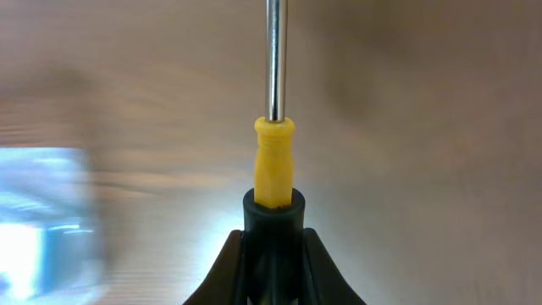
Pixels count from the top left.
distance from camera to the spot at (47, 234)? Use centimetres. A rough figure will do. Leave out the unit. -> 29
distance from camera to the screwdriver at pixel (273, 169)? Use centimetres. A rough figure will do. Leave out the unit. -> 7
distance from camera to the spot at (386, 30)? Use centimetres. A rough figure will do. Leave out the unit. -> 23
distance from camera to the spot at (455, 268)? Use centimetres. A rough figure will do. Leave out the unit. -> 24
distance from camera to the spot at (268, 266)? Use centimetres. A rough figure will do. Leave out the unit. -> 7
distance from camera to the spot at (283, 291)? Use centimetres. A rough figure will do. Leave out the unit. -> 7
